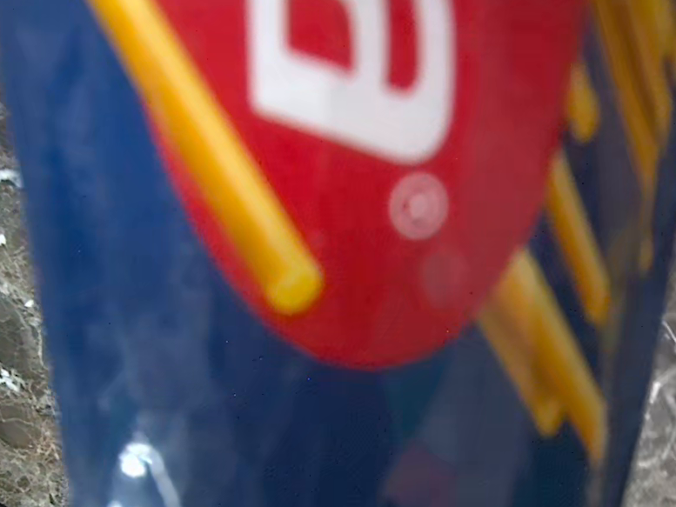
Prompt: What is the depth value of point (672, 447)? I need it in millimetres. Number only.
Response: 223

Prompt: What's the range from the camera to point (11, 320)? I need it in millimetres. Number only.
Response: 330

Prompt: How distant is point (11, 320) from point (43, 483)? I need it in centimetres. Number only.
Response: 9.6

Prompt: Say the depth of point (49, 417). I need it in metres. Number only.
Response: 0.334

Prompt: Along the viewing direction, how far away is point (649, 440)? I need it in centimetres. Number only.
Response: 22.5

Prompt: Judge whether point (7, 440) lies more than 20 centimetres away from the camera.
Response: yes

